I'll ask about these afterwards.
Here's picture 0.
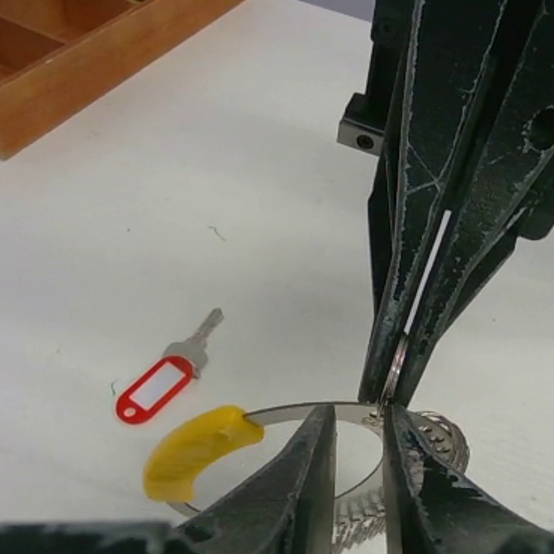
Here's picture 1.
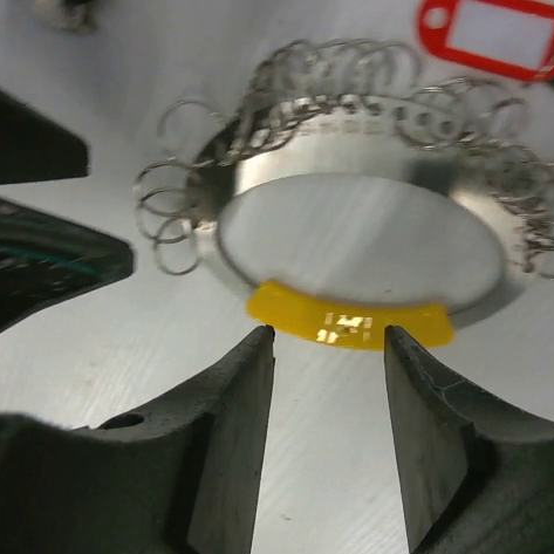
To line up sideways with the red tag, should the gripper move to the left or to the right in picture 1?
right
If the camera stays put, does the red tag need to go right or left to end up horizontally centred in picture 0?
right
